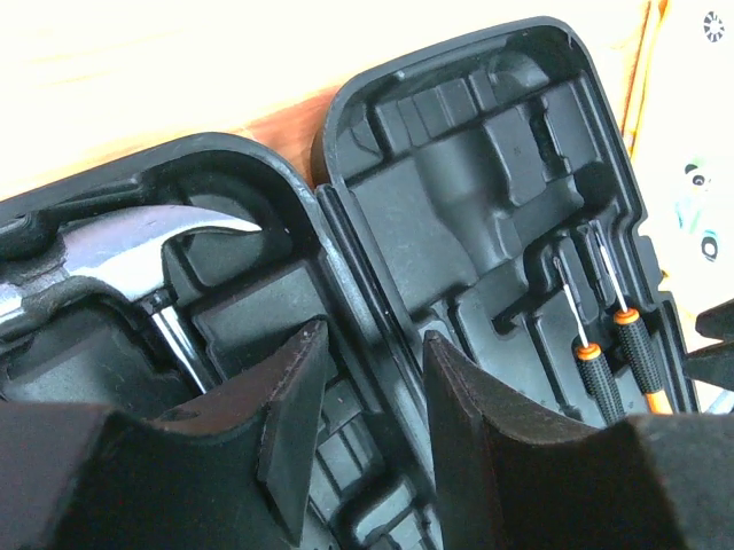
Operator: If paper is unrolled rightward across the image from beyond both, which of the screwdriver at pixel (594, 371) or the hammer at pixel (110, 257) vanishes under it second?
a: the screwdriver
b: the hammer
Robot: a
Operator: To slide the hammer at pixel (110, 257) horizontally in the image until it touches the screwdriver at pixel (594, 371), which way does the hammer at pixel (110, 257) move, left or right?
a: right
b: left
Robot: a
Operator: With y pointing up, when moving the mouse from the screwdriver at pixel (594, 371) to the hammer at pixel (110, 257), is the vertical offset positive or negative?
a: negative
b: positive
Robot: b
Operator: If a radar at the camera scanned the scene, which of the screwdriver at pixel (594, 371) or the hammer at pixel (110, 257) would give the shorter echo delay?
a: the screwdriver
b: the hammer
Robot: b
